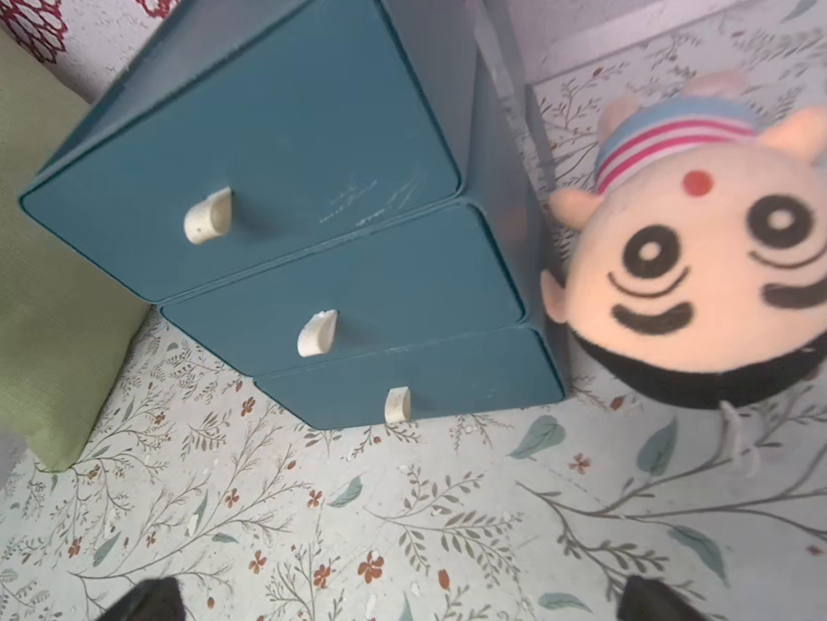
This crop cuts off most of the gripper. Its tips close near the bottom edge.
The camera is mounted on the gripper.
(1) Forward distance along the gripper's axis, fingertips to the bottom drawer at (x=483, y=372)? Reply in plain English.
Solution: For the fingertips to be even with the bottom drawer at (x=483, y=372), the arm must advance 0.162 meters.
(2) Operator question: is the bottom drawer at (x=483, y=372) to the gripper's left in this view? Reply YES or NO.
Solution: NO.
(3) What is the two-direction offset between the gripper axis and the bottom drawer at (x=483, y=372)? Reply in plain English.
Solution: In the tool frame, pointing the fingers straight at the bottom drawer at (x=483, y=372) calls for a shift of 0.044 meters right and 0.043 meters down.
